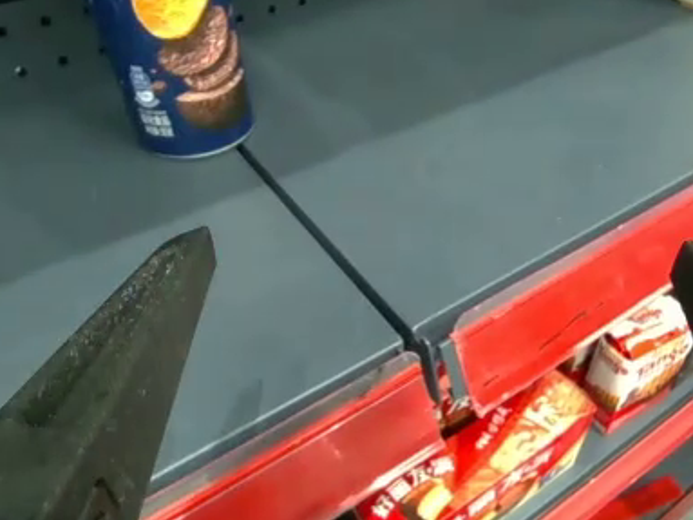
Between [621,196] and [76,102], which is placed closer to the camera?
[621,196]

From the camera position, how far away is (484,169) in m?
0.288

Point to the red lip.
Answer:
(596, 308)

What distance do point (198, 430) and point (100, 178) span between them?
0.160 meters

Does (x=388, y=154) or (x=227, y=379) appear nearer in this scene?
(x=227, y=379)

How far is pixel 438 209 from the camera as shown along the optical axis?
0.882ft

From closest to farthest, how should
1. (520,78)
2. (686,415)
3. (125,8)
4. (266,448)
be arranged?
1. (266,448)
2. (125,8)
3. (520,78)
4. (686,415)

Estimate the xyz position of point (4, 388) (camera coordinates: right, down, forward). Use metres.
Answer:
(-0.119, 0.045, 0.216)

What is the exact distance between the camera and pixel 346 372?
0.210 metres

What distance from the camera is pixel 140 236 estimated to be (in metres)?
0.270

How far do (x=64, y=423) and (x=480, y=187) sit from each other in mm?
230

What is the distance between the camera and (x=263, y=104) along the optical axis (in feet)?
1.114

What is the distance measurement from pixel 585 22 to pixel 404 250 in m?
0.241

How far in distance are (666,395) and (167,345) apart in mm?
666

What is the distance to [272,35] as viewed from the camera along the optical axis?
0.400 m

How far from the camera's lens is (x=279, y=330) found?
0.733 feet

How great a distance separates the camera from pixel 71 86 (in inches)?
14.97

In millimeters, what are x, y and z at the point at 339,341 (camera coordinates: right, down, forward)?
(-2, 30, 219)
